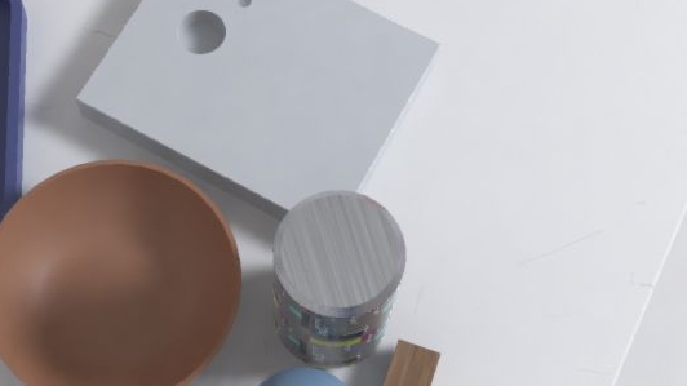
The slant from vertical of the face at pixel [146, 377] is 46°.
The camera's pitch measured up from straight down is 20°.
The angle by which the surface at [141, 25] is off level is 0°.
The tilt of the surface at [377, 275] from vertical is 90°.
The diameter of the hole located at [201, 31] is 0.030 m.
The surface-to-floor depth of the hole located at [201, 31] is 0.016 m.
